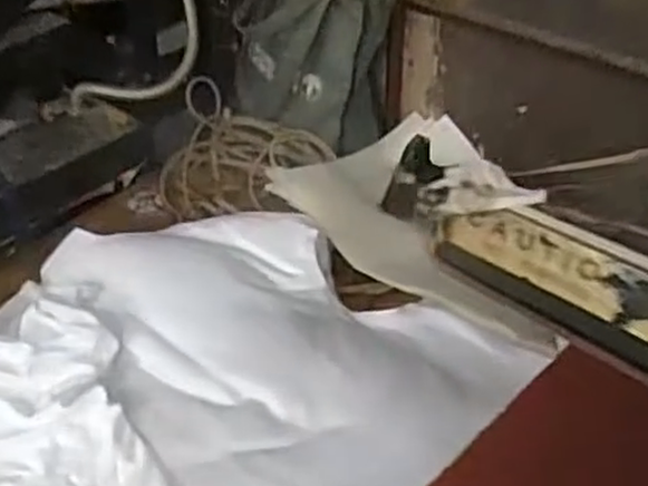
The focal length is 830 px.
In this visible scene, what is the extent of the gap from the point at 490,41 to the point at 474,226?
819mm

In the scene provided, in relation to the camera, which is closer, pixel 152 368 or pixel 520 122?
pixel 152 368

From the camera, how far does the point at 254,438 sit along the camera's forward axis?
2.539ft

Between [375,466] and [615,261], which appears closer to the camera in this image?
[615,261]

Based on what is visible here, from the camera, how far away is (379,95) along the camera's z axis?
4.027 ft

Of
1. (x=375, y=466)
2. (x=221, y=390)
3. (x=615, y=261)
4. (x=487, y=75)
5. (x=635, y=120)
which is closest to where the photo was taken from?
(x=615, y=261)

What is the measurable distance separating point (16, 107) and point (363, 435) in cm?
62.1

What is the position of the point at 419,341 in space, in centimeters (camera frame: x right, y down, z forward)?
(10.3, 10.6, 89.2)

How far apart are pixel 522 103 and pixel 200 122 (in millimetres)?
449

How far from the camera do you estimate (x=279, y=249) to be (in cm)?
96.5

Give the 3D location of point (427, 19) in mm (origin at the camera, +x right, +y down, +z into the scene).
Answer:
(145, -312, 1167)

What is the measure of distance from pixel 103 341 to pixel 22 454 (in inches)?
5.53

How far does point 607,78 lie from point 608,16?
0.081 m

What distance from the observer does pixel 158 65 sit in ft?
3.814

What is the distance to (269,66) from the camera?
3.947ft

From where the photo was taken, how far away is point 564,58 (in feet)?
3.506

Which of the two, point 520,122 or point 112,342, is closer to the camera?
point 112,342

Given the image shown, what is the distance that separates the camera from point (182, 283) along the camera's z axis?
915mm

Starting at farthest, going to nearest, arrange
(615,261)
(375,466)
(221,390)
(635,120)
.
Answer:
(635,120) > (221,390) > (375,466) > (615,261)

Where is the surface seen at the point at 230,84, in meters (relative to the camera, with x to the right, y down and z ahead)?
(-0.137, -0.233, 1.211)

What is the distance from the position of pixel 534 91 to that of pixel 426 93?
6.56 inches

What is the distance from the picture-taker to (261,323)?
2.868 ft

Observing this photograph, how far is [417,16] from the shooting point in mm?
1175
